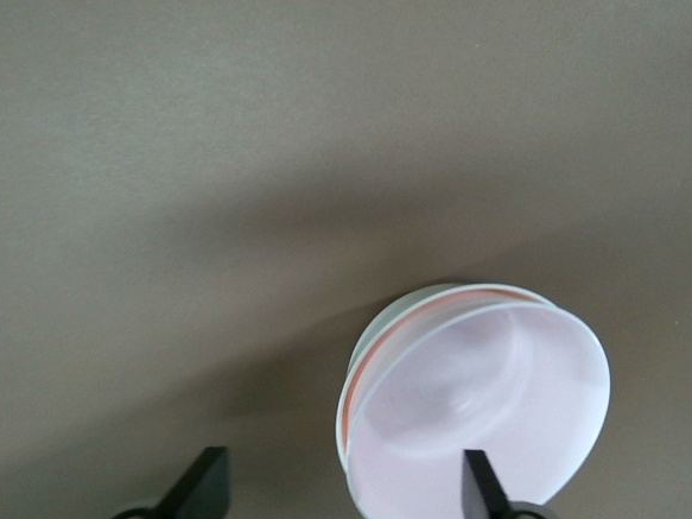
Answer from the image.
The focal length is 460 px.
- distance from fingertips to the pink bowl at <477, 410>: 11 cm.
